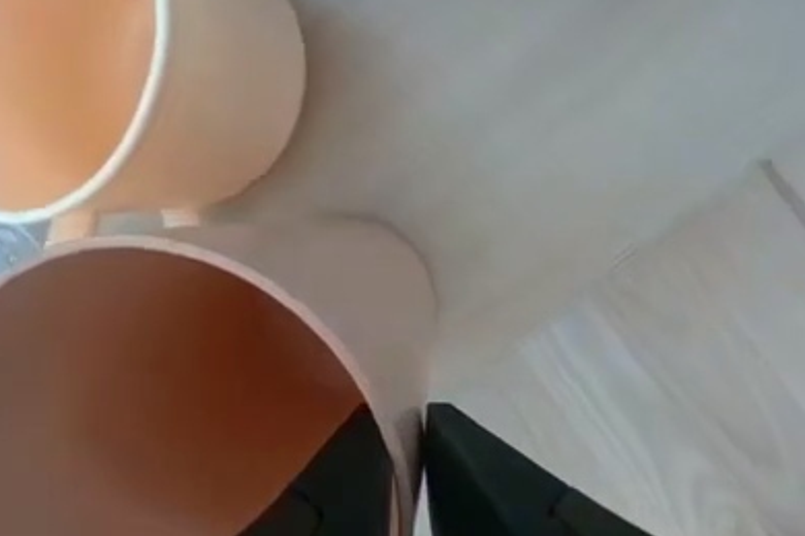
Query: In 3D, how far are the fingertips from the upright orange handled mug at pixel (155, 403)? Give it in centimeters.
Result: 7.6 cm
